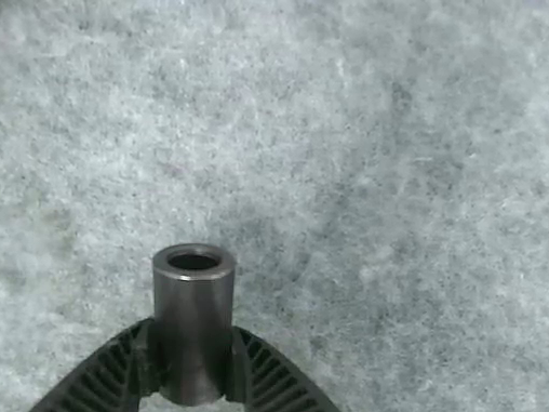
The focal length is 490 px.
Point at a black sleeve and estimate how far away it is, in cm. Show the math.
Position in the image: (191, 314)
Endpoints: (193, 243), (193, 406)
Size in the image = 406 - 243 = 163 px
Physical size ≈ 4.1 cm
Depth = focal length * physical size / size in the image = 490 * 4.1 / 163 = 12.3 cm
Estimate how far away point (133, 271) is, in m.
0.143
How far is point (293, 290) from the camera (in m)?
0.147
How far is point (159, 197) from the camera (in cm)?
14.5
